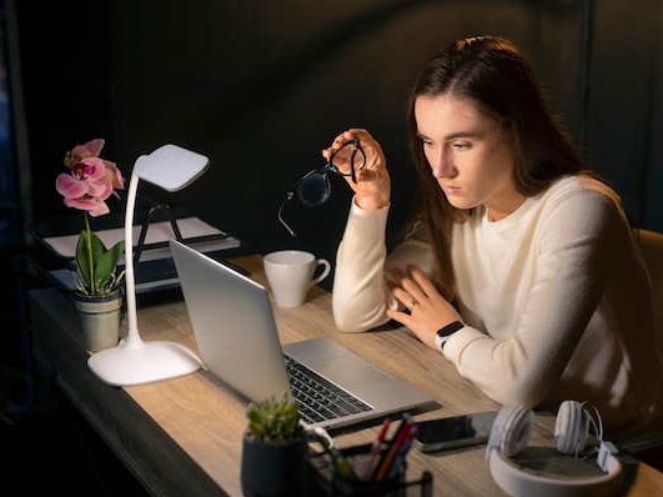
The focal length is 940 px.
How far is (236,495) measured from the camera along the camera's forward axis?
129 centimetres

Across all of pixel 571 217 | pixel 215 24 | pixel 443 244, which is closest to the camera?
pixel 571 217

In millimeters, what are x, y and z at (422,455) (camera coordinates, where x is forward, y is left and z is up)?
(1403, -136, -309)

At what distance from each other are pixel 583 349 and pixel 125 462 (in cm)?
89

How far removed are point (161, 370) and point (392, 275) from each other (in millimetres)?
558

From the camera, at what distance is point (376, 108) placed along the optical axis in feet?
9.64

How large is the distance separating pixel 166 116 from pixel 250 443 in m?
1.53

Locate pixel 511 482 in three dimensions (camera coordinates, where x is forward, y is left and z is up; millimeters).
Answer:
(1270, -243, -317)

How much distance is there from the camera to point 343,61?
284 centimetres

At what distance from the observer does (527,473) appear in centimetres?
126

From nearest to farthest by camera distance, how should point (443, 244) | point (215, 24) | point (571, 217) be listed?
point (571, 217)
point (443, 244)
point (215, 24)

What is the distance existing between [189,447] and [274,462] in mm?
250

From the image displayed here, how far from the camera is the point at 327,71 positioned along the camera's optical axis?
2824 millimetres

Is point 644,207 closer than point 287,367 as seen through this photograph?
No

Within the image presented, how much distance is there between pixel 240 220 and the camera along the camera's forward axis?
9.21 ft

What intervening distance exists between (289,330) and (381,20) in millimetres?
1288

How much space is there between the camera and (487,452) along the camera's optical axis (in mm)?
1349

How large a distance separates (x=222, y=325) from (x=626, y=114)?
205cm

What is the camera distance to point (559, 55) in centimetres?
329

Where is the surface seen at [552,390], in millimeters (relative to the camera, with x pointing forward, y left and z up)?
(1602, -376, -241)

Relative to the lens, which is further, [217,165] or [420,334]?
[217,165]

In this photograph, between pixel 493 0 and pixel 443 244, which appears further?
pixel 493 0

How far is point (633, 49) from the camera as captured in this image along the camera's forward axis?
121 inches
